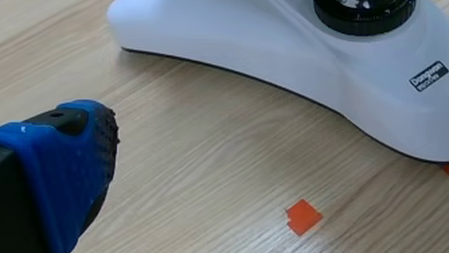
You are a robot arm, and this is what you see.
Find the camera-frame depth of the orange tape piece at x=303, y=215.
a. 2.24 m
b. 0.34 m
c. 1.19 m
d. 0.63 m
b

